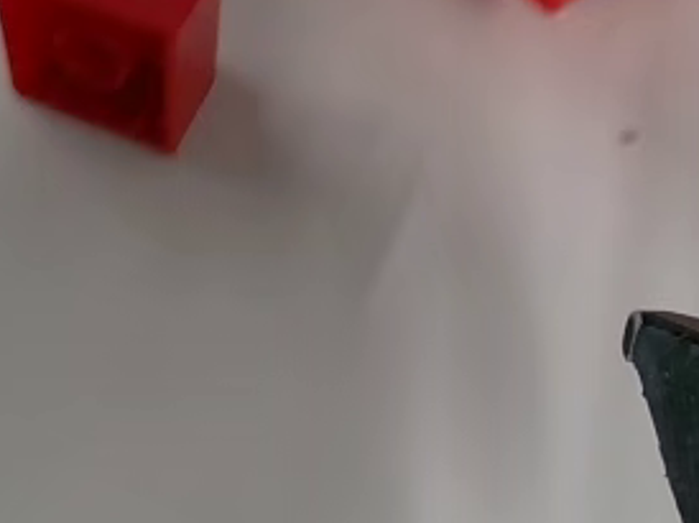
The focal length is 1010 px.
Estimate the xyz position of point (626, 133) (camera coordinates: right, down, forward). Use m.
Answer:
(0.053, -0.025, 0.200)

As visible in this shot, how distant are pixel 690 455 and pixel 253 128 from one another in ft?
0.370

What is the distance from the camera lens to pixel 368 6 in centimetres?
20.6

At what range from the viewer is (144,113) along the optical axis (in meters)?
0.175

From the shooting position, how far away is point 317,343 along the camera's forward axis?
0.169 m

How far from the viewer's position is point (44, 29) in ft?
0.540

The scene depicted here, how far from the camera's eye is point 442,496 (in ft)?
0.523

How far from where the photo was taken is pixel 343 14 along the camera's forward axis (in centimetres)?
20.3

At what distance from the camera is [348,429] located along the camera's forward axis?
16.2 centimetres

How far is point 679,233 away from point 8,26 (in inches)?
4.91

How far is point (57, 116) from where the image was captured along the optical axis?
183 mm

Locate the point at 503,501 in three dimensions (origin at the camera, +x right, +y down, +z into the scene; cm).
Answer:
(2.4, 3.7, 16.0)

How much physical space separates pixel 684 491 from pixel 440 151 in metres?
0.105

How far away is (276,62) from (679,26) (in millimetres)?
85

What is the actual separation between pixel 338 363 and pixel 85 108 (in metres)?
0.065

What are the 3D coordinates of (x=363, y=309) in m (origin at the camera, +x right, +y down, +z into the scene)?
(0.002, 0.008, 0.173)

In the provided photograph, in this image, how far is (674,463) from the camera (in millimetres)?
98
